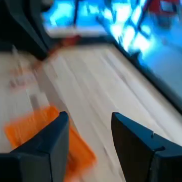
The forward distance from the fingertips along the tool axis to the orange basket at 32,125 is 209 mm.
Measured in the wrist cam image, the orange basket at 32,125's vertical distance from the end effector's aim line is 139 mm down.
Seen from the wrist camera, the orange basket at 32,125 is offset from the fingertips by 109 mm left.
